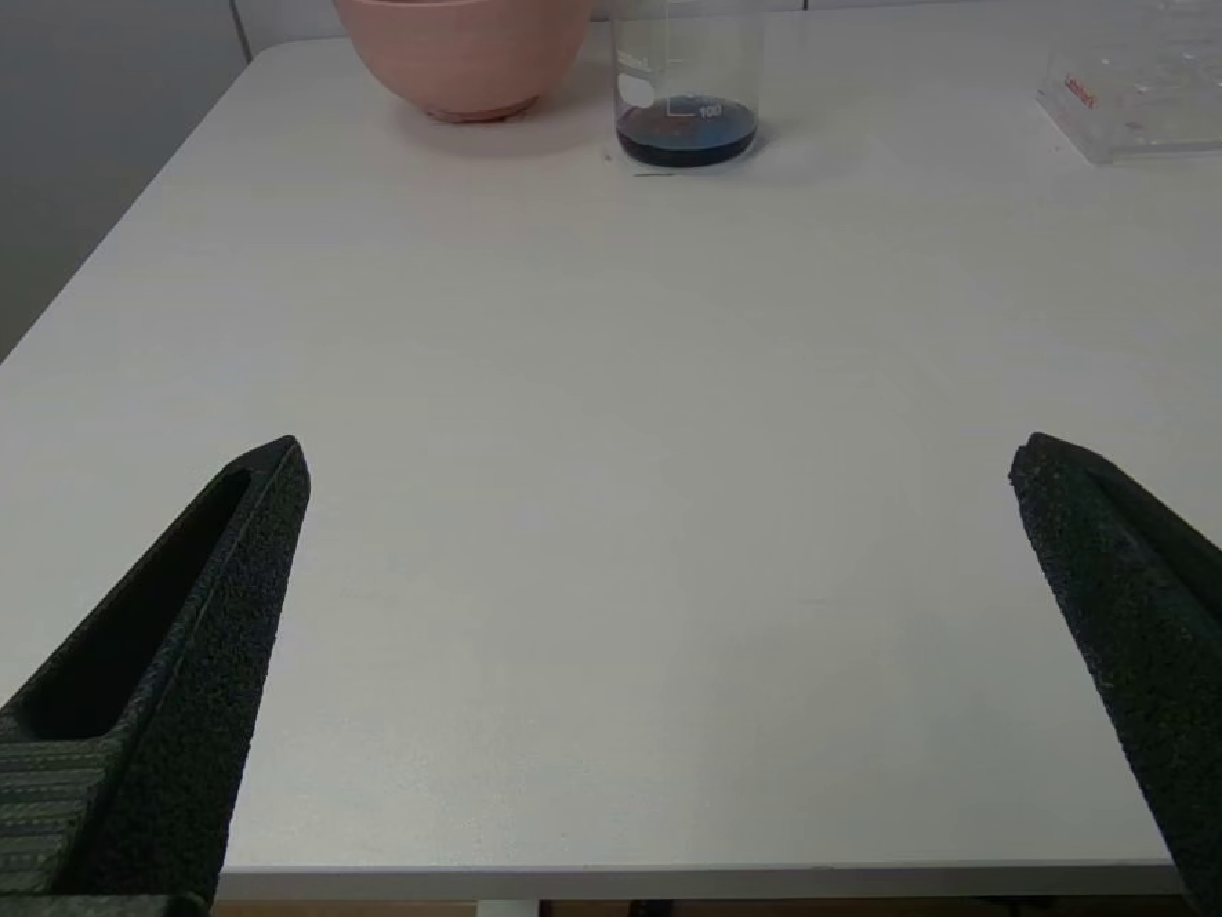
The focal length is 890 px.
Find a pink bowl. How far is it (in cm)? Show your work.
Pixel: (467, 57)
Edge pixels: (363, 60), (573, 60)
Apparent size = 573 - 363 = 210 px
Physical size ≈ 11.5 cm
Distance from the camera = focal length · physical size / apparent size = 890 · 11.5 / 210 = 48.7 cm
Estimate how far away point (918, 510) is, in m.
0.282
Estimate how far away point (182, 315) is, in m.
0.389
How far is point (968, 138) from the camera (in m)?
0.456
